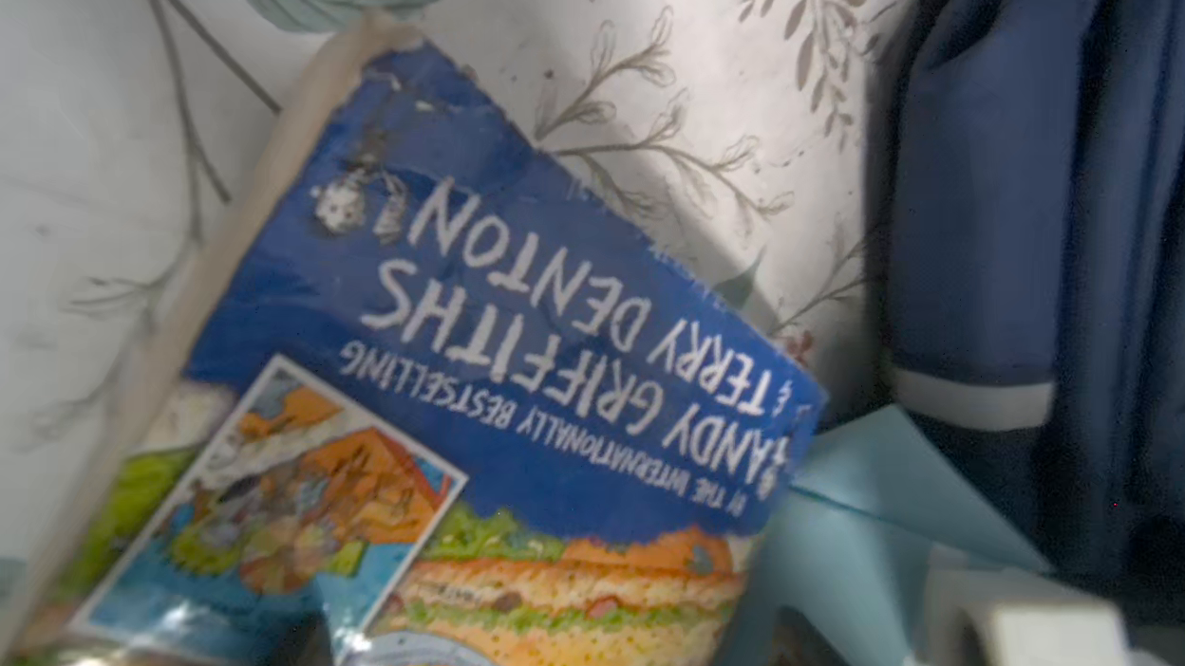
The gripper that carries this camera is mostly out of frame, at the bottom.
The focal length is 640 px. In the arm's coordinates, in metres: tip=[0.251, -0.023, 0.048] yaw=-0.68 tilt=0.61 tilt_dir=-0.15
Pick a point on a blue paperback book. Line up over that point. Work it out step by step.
Blue paperback book: at (521, 356)
Spot straight below the gripper: (490, 591)
Error right in the image ~ 0.006 m
Error up in the image ~ 0.037 m
Image right, in the arm's axes = (cos(yaw), sin(yaw)) = (cos(-0.68), sin(-0.68)) = (0.778, -0.629)
Image up, in the arm's axes = (-sin(yaw), cos(yaw)) = (0.629, 0.778)
Move = error right * image right + error up * image up = 0.006 * (0.778, -0.629) + 0.037 * (0.629, 0.778) = (0.028, 0.025) m
Goal = tip + move = (0.251, -0.023) + (0.028, 0.025) = (0.279, 0.002) m
Distance to move = sqrt(0.028**2 + 0.025**2) = 0.038 m
Lined up already (within 0.02 m)? 0.038 >= 0.02, so no
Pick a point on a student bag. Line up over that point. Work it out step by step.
Student bag: at (1162, 158)
Spot straight below the gripper: (490, 591)
Error right in the image ~ 0.172 m
Error up in the image ~ 0.069 m
Image right, in the arm's axes = (cos(yaw), sin(yaw)) = (cos(-0.68), sin(-0.68)) = (0.778, -0.629)
Image up, in the arm's axes = (-sin(yaw), cos(yaw)) = (0.629, 0.778)
Move = error right * image right + error up * image up = 0.172 * (0.778, -0.629) + 0.069 * (0.629, 0.778) = (0.177, -0.055) m
Goal = tip + move = (0.251, -0.023) + (0.177, -0.055) = (0.428, -0.078) m
Distance to move = sqrt(0.177**2 + (-0.055)**2) = 0.185 m
Lined up already (within 0.02 m)? 0.185 >= 0.02, so no
